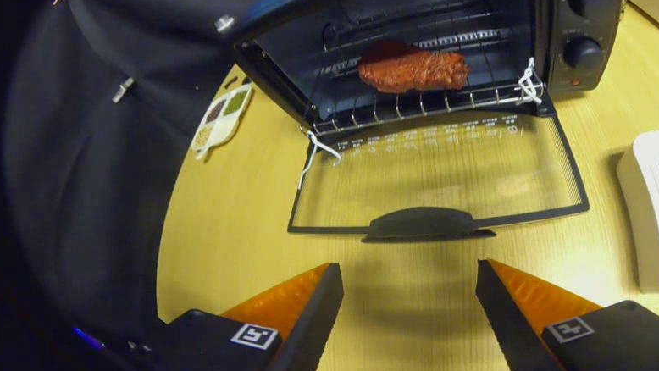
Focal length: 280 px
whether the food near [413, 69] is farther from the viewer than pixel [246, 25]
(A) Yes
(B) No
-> A
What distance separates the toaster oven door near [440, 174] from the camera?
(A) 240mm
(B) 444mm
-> A
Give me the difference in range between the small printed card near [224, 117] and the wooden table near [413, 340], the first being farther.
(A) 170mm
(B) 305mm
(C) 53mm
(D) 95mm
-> B
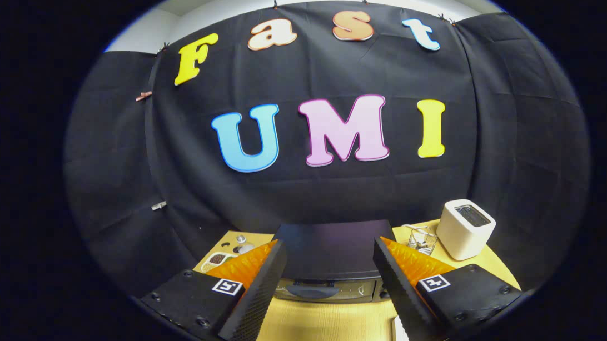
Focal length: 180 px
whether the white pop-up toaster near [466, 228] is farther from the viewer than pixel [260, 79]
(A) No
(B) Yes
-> A
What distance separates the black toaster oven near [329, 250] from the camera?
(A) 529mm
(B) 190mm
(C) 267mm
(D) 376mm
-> D
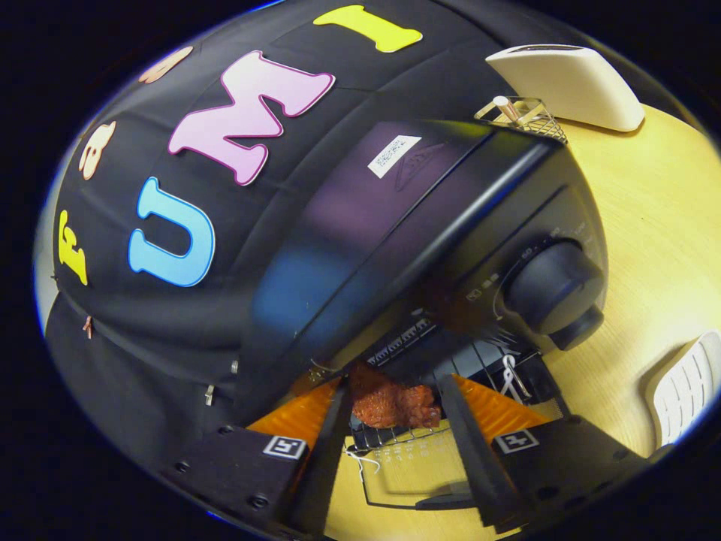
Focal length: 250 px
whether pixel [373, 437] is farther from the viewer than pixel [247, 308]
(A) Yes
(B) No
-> B
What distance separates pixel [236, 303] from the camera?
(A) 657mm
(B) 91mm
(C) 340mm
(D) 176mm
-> A
